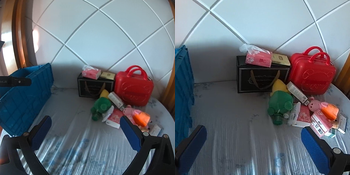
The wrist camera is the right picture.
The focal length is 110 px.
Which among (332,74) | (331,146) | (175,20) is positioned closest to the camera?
(175,20)

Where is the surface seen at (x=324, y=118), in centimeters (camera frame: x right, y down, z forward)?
(29.9, 14.5, 47.9)

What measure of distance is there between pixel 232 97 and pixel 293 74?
0.358 metres

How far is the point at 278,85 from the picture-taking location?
0.601 m

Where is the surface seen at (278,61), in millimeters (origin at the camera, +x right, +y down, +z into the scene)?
(85, -135, 587)

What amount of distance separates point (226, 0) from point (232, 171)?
0.737 m

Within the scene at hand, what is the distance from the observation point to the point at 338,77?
902 mm

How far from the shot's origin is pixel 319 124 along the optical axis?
483 mm

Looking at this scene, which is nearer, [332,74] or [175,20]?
[175,20]

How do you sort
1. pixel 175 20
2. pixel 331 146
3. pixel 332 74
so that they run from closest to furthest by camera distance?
pixel 175 20 < pixel 331 146 < pixel 332 74

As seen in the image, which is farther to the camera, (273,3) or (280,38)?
(280,38)

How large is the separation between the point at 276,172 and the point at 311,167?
167 millimetres

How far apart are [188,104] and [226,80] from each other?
1.224 ft

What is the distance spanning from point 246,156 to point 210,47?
1.832 ft

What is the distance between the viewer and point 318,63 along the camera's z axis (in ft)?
1.877

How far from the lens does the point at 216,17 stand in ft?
1.467

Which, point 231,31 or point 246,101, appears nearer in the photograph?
point 231,31

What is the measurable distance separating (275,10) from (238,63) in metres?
0.345

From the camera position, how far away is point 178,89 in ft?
0.951

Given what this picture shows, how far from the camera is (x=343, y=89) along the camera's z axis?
0.951 m

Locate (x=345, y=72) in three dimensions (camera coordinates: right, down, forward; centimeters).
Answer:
(74.0, -14.2, 81.9)

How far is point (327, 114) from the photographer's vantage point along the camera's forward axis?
1.733 ft

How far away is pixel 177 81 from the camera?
11.40 inches
